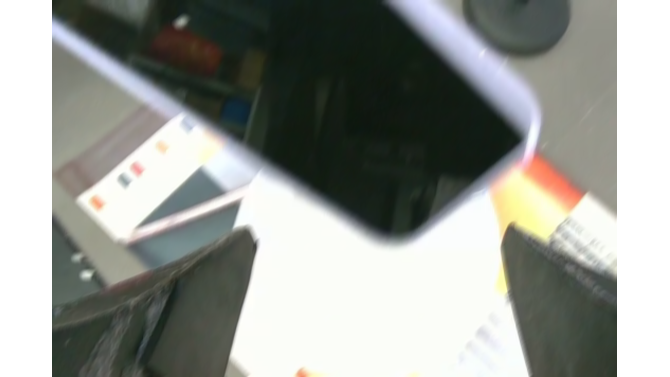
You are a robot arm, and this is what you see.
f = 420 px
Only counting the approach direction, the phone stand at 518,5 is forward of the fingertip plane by 32.1 cm.
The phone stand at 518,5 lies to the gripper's right.
